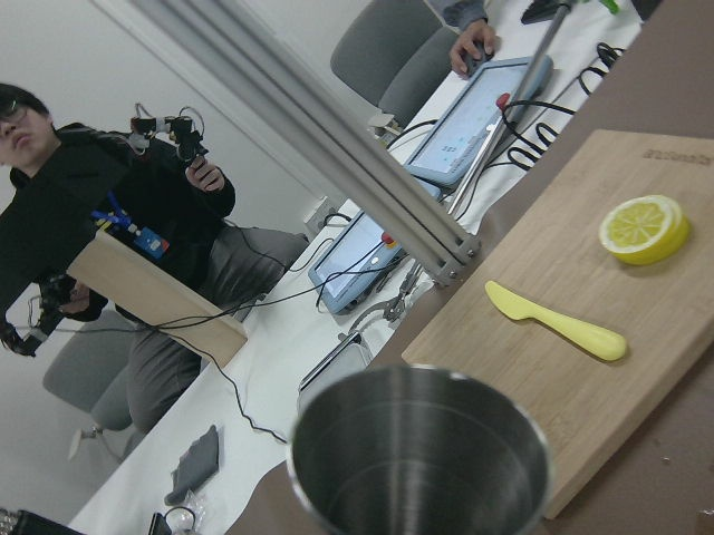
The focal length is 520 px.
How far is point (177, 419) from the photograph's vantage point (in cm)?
104.2

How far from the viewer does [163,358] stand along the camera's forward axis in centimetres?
130.1

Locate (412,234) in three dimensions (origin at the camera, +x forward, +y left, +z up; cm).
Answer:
(56.3, -5.9, 3.9)

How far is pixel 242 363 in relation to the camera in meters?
1.036

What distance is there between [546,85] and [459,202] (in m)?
0.294

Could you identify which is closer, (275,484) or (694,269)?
(694,269)

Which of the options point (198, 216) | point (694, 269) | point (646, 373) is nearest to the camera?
point (646, 373)

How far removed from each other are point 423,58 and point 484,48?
90.6cm

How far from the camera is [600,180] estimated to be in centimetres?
55.3

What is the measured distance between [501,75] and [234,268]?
77.7 cm

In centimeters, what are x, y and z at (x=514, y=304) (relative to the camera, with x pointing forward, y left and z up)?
(49.6, -15.0, -3.3)

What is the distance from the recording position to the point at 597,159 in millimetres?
579

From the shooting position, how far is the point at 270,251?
131.5 cm

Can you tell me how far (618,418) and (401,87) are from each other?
1761 millimetres

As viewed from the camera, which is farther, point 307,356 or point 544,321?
point 307,356

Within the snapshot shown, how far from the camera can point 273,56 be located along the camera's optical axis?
0.450 metres

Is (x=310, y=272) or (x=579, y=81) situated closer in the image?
(x=579, y=81)

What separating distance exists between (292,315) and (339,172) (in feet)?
1.904

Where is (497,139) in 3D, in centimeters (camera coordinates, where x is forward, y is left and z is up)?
(84.9, -22.8, 21.4)

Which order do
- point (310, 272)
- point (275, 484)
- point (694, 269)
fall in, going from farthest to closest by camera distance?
point (310, 272), point (275, 484), point (694, 269)

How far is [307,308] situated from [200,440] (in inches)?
12.21

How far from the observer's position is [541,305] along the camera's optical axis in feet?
1.574

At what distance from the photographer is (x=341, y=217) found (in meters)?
1.235
